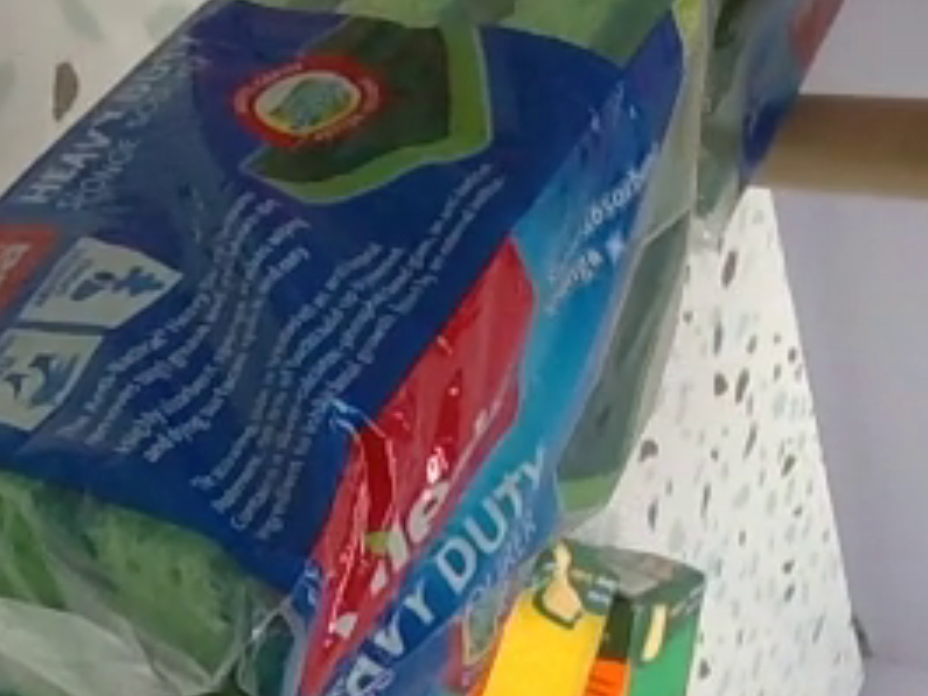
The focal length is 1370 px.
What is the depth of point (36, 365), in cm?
13.4
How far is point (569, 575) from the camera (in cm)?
43.7
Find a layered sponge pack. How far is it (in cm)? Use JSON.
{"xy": [208, 431], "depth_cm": 12.8}
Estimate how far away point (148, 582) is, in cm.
12.5
